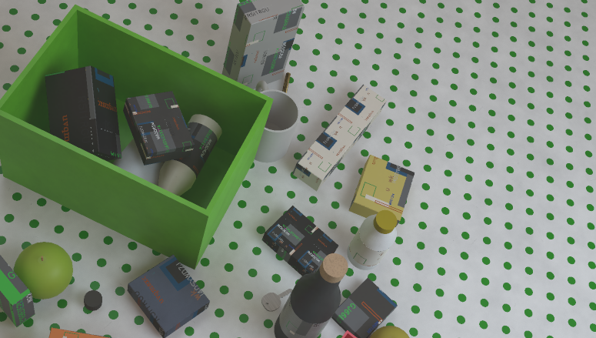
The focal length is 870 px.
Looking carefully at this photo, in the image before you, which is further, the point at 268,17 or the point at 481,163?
the point at 481,163

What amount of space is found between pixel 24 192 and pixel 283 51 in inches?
17.02

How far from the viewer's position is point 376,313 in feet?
3.975

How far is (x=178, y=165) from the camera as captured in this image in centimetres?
117.3

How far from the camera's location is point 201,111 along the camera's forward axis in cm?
125.0

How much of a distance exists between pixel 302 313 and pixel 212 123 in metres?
0.308

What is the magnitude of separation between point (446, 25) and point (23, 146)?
77.2 cm

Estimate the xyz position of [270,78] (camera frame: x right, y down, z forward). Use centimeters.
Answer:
(-4.4, -14.3, 138.0)

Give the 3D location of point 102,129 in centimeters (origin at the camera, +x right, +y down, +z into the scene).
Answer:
(-25.8, -5.2, 114.5)

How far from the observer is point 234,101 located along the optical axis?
1199 millimetres

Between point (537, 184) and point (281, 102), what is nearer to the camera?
point (281, 102)

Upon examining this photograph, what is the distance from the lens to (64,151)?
1.083m

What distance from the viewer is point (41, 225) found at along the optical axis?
1196 millimetres

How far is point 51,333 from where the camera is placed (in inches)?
41.37

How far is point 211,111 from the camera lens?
1.241 m

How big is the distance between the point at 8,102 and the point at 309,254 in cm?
45.2
